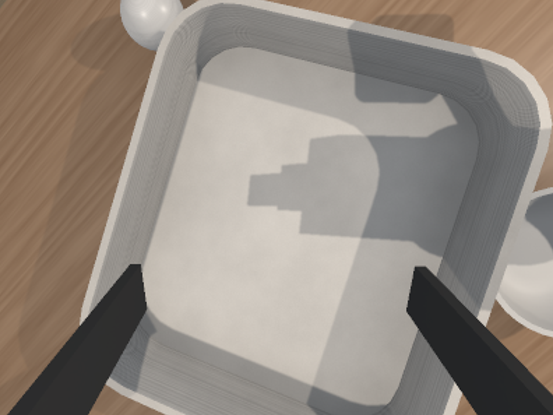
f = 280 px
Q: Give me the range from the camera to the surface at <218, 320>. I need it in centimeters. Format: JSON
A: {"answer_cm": 19.8}
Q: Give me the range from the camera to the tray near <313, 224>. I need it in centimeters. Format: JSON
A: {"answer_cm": 19.0}
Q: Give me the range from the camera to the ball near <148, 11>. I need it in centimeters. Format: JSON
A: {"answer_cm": 15.7}
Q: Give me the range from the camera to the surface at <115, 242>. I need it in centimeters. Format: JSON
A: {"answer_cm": 16.1}
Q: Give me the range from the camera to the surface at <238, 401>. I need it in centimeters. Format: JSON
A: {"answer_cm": 17.7}
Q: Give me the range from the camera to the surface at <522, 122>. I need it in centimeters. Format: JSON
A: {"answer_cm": 14.3}
